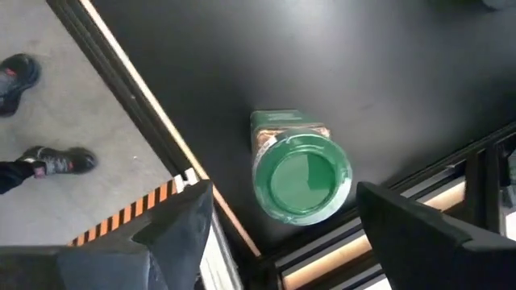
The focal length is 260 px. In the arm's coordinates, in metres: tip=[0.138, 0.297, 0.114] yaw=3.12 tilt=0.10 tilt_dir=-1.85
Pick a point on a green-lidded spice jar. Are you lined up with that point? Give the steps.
Green-lidded spice jar: pixel (301, 167)
Going straight down, the gripper lands at: (283, 180)
Error right in the picture ≈ 0.008 m
Error up in the picture ≈ 0.005 m
Picture right, in the arm's axes = (cos(yaw), sin(yaw)) = (cos(3.12), sin(3.12)) = (-1.000, 0.022)
Picture up, in the arm's axes = (-sin(yaw), cos(yaw)) = (-0.022, -1.000)
Move = error right · picture right + error up · picture up = 0.008 · (-1.000, 0.022) + 0.005 · (-0.022, -1.000) = (-0.008, -0.005) m
Goal = tip + move = (0.138, 0.297) + (-0.008, -0.005) = (0.130, 0.292) m
Length of the move = √((-0.008)² + (-0.005)²) = 0.009 m
Lined up (within 0.02 m)? 0.009 < 0.02, so yes
